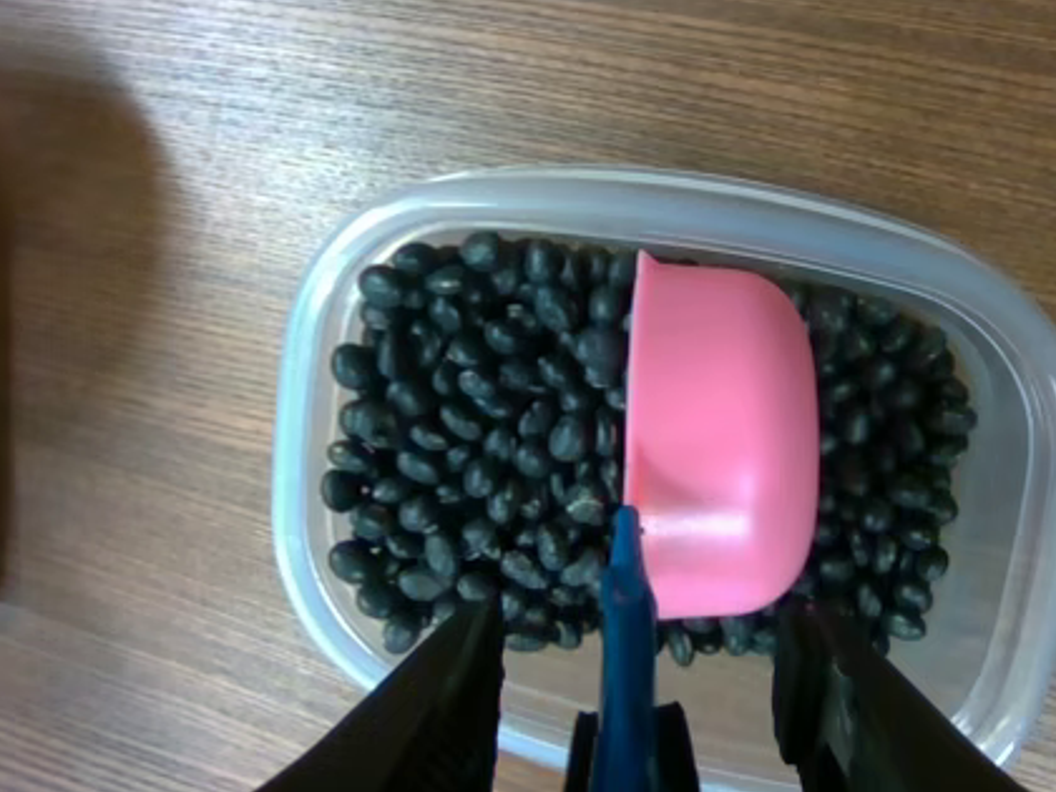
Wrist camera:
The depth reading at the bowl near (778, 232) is 14.9 cm.
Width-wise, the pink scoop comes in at 3.5 cm.
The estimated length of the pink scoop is 6.5 cm.
